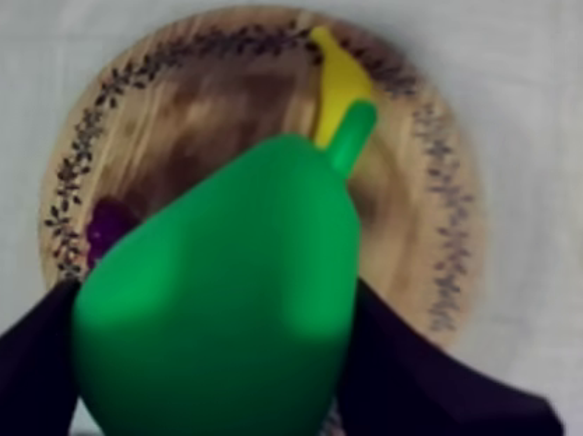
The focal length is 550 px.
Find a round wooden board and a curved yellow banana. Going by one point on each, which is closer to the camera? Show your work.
Round wooden board: pixel (209, 88), depth ~ 36.4 cm
Curved yellow banana: pixel (346, 81), depth ~ 31.8 cm
Compare the depths: 31.8 < 36.4
Answer: curved yellow banana
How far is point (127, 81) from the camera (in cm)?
37.0
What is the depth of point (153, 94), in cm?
36.9
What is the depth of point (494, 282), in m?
0.338
